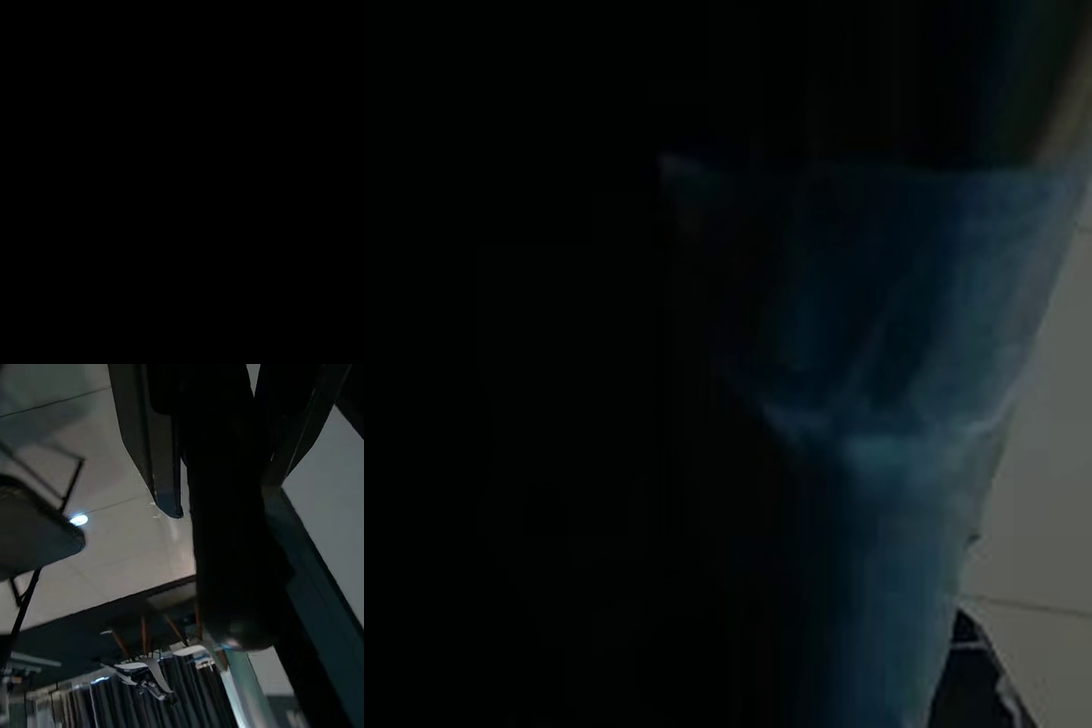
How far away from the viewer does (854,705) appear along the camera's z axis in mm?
70

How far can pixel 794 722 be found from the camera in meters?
0.07

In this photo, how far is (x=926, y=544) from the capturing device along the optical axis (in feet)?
0.22

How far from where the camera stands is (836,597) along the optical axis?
0.07 metres

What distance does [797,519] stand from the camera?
0.07 m

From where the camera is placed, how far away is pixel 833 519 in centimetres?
7.3
